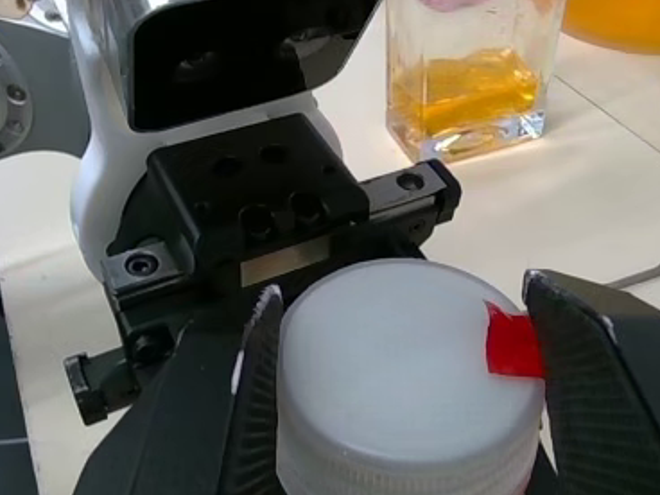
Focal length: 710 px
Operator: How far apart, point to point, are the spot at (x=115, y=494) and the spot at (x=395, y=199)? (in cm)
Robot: about 9.9 centimeters
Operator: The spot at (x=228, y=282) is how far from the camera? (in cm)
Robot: about 13.3 centimeters
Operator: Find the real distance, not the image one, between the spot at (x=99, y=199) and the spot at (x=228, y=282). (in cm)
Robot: about 3.8 centimeters
